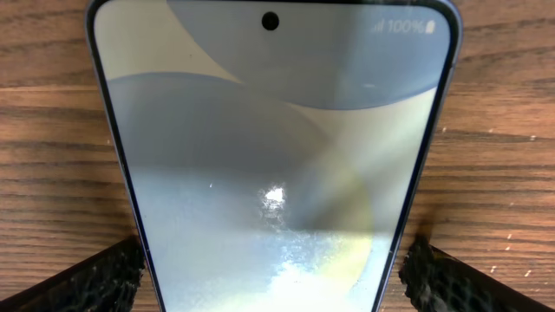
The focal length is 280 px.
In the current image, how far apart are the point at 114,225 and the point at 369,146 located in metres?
0.083

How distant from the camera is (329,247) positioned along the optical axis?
0.294 feet

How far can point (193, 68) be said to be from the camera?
0.064 metres

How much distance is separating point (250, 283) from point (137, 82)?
73 mm

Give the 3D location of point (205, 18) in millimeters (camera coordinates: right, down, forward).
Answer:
(-15, -29, 59)

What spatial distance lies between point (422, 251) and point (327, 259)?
0.100ft

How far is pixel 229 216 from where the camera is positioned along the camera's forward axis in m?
0.083

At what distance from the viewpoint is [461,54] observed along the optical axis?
65 millimetres

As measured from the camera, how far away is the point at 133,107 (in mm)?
68

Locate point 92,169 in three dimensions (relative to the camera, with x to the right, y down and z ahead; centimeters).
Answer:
(-5.4, 0.4, 8.1)

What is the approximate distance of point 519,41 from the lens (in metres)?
0.063

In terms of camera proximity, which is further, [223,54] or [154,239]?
[154,239]

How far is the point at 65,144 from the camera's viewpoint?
0.077 m

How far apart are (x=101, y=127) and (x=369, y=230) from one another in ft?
0.270

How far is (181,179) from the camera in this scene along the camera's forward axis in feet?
0.255

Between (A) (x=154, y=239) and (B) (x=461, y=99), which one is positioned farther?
(A) (x=154, y=239)

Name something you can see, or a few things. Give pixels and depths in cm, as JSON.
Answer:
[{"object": "phone", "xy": [270, 174], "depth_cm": 7.6}]
